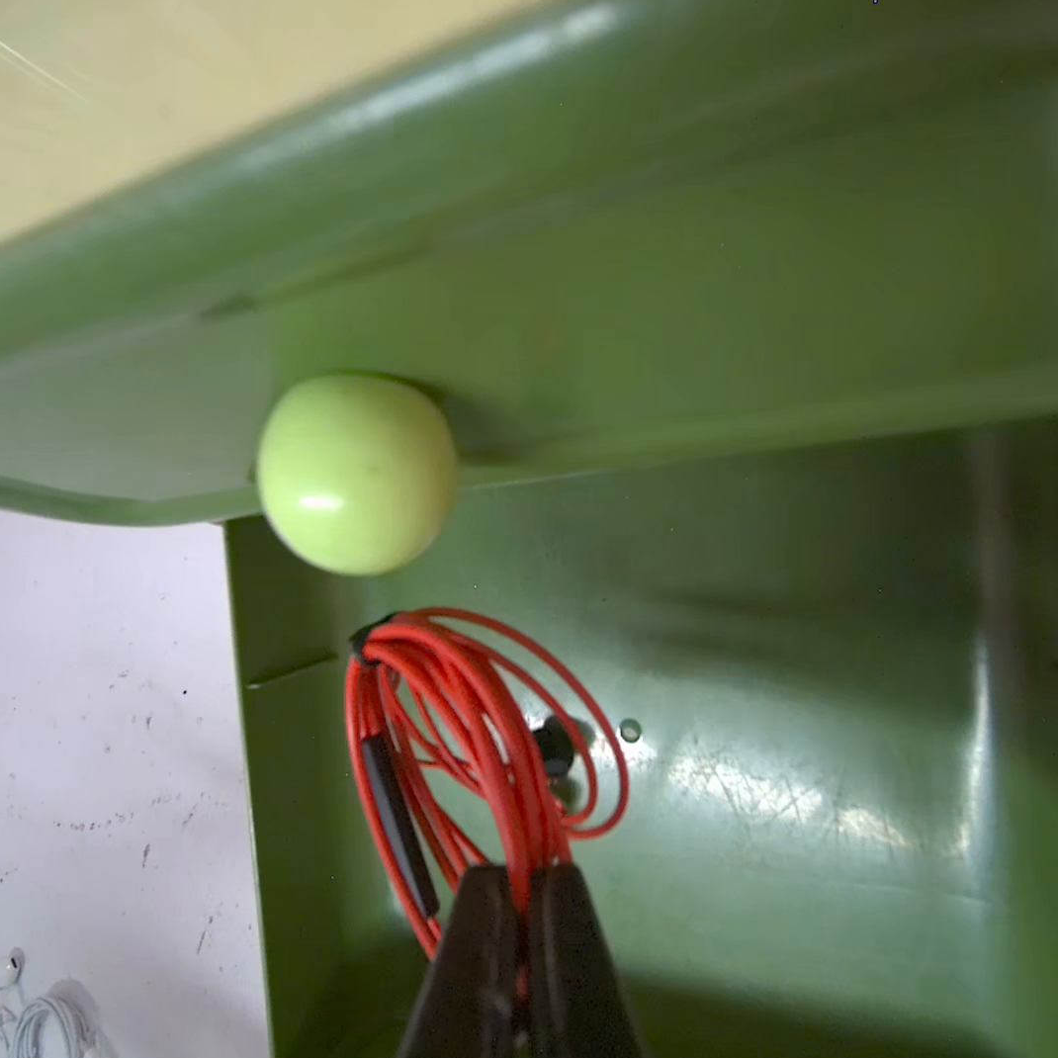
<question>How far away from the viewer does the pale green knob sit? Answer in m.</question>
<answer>The pale green knob sits about 0.071 meters away.</answer>
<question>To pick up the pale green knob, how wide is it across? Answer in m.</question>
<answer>The pale green knob: about 0.022 meters.</answer>
